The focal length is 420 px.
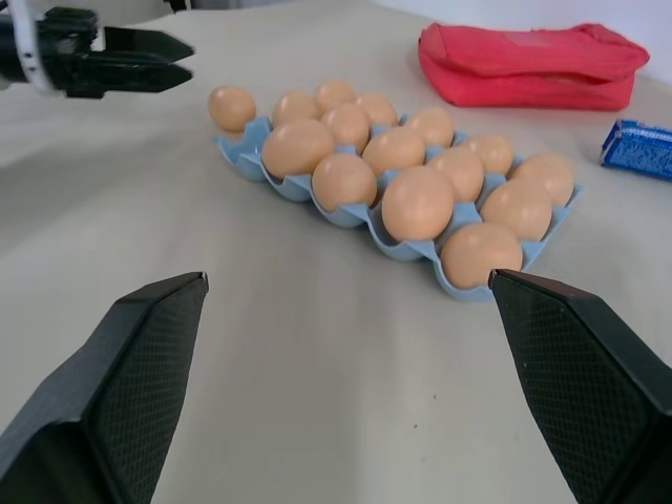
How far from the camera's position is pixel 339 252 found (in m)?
0.28

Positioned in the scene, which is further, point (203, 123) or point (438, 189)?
point (203, 123)

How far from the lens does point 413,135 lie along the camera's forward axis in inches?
11.72

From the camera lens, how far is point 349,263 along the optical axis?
10.67 inches

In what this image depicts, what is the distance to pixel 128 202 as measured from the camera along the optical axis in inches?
12.03

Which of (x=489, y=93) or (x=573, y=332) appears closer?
(x=573, y=332)

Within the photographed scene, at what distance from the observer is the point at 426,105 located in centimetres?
48.3

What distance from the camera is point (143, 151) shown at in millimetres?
360

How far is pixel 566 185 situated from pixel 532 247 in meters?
0.07

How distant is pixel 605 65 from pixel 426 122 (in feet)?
0.88

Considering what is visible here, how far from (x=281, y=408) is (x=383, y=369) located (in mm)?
55

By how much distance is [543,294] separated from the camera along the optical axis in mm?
80

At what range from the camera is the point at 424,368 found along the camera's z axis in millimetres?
213

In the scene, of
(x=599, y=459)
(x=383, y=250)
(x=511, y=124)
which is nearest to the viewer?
(x=599, y=459)

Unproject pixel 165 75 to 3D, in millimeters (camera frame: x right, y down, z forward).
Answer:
(-120, -129, 304)

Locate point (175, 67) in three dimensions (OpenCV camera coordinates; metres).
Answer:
(-0.112, -0.134, 0.303)

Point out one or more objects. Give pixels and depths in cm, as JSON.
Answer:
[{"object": "carton", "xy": [257, 164], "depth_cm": 30.9}]

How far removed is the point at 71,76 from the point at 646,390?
35.2 centimetres
